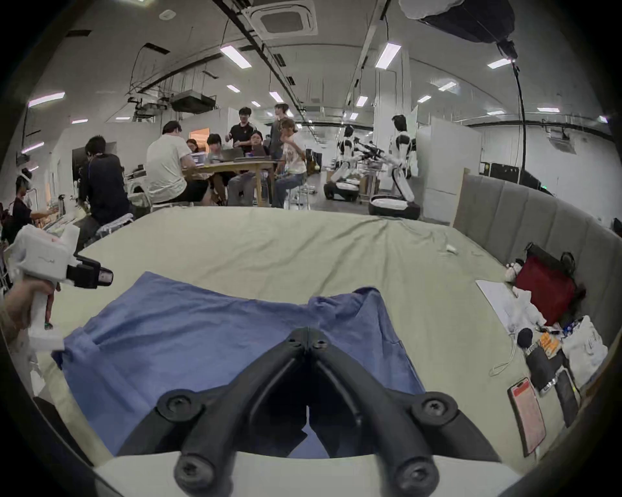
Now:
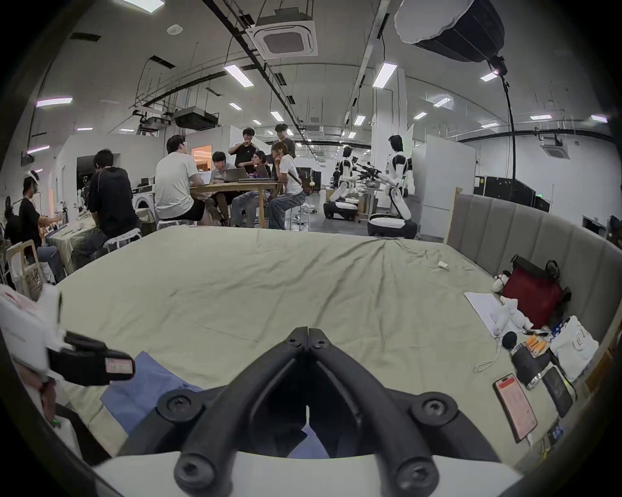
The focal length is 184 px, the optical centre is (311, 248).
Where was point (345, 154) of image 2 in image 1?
[346, 134]
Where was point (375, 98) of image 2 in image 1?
[378, 79]
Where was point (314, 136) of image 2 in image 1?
[315, 117]
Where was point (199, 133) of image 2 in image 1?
[196, 116]
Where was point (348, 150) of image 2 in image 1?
[349, 129]
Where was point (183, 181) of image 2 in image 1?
[174, 163]
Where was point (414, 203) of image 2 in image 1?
[417, 185]
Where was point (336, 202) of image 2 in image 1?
[337, 183]
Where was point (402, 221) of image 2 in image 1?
[405, 203]
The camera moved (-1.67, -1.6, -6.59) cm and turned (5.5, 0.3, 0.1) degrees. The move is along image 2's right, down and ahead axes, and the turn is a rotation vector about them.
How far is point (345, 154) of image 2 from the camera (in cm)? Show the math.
Same point in image 1: (346, 134)
Lens distortion: too large to triangulate
Depth ≈ 342.1 cm
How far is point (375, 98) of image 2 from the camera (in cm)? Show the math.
Same point in image 1: (378, 79)
Lens distortion: too large to triangulate
Depth ≈ 440.8 cm
